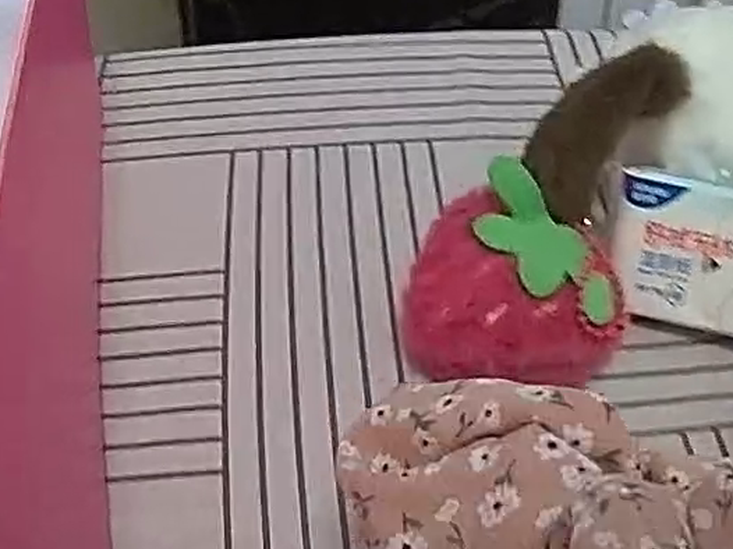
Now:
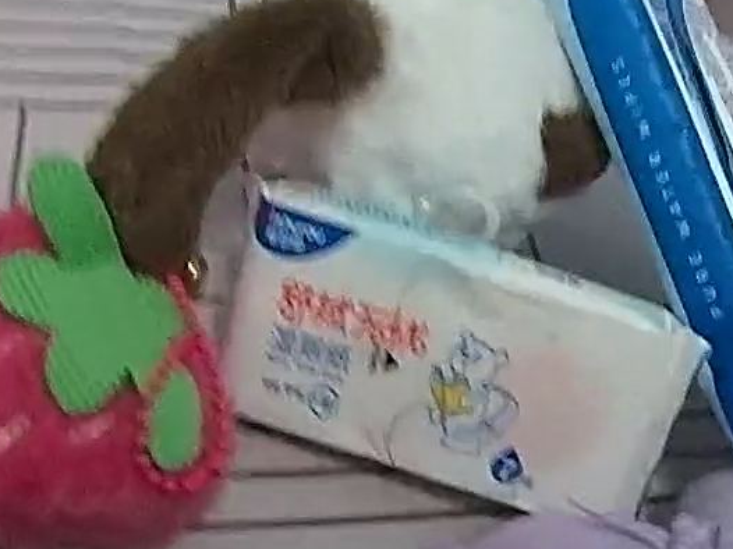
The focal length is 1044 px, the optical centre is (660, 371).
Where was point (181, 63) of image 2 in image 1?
[573, 98]
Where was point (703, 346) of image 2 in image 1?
out of view
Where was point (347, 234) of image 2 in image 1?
[682, 190]
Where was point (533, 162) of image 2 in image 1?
out of view
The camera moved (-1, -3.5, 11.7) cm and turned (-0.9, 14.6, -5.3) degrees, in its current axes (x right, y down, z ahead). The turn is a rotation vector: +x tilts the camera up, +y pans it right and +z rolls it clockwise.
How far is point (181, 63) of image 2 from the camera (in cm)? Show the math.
In image 1: (573, 98)
Lens distortion: too large to triangulate
Estimated depth ~ 15.0 cm
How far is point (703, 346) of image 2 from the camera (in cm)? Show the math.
In image 1: out of view, so can't triangulate
Estimated depth ~ 18.8 cm
